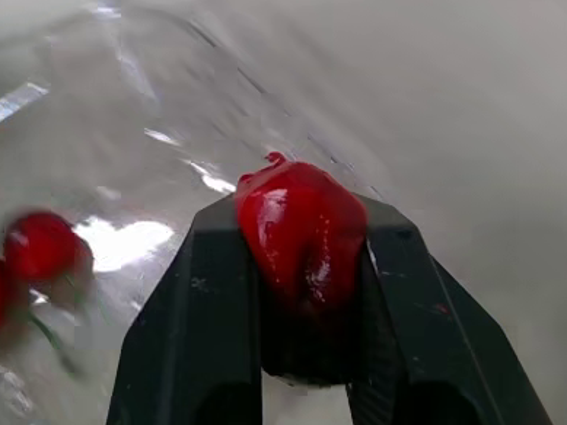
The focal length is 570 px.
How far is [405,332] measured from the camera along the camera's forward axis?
0.063m

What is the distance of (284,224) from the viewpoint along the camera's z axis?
0.235ft

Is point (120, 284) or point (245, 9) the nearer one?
point (120, 284)

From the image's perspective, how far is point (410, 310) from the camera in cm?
6.4

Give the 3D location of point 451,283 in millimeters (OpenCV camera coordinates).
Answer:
(19, 8, 69)

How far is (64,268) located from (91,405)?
0.054 metres

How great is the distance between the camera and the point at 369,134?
25.2 cm

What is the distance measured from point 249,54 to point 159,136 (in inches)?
2.46

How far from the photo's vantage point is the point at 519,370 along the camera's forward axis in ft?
0.213

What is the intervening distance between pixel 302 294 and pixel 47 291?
197 mm

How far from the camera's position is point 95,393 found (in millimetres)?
219

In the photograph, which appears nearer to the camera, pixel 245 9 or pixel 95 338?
pixel 95 338

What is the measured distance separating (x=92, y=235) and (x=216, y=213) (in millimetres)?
185

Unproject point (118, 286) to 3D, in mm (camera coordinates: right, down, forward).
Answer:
(-69, 31, 237)

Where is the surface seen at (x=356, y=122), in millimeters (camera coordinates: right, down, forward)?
(32, -40, 256)

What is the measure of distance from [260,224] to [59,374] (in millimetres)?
185

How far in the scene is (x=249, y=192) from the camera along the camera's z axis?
7.6 centimetres

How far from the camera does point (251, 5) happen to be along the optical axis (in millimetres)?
298

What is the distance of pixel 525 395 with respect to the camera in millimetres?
64

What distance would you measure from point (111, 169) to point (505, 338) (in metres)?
0.224
